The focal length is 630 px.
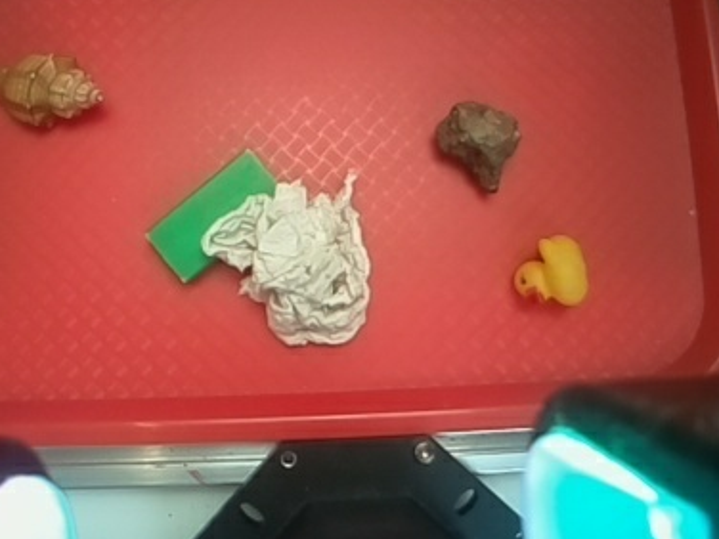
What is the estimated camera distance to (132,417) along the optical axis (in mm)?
272

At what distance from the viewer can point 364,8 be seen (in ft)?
0.996

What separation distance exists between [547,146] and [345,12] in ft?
0.385

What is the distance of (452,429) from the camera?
283 millimetres

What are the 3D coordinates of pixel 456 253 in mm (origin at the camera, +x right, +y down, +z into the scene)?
(45, -8, 302)

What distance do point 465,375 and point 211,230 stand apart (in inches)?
5.30

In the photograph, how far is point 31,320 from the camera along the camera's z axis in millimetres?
279

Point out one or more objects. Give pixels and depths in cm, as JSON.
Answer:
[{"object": "green block", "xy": [207, 216], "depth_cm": 27.3}, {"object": "white paper", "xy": [295, 262], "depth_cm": 26.2}]

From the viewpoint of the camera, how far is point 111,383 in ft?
0.924

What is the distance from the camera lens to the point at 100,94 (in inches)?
10.70

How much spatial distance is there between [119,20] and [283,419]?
204mm

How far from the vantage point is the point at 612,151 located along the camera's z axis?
1.025 ft

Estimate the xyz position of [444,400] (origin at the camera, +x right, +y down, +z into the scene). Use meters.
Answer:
(0.038, 0.059, 0.289)

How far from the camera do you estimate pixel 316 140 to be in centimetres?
29.7

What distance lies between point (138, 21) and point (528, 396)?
0.832 feet
